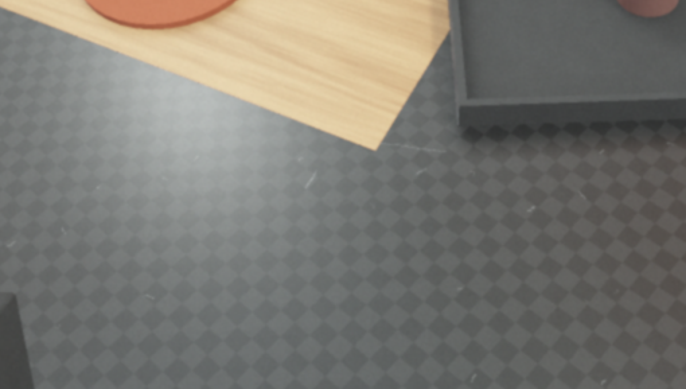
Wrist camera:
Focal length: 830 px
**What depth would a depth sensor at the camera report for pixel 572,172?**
35.3 cm

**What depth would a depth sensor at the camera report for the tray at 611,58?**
38.2 cm

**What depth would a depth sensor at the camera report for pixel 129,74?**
40.1 cm

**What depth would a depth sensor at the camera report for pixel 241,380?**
31.1 cm

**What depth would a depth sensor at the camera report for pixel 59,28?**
42.1 cm

